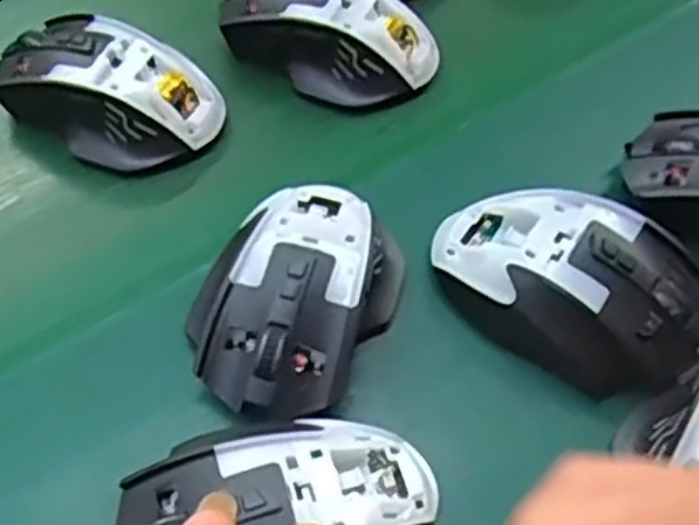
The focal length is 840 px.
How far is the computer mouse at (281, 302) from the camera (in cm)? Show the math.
Edge pixels: (366, 201), (229, 411)
True size ≈ 10.5 cm
Apparent size = √((366 - 229)² + (411 - 201)²) = 251 px
Distance = focal length · true size / apparent size = 840 · 10.5 / 251 = 35.1 cm
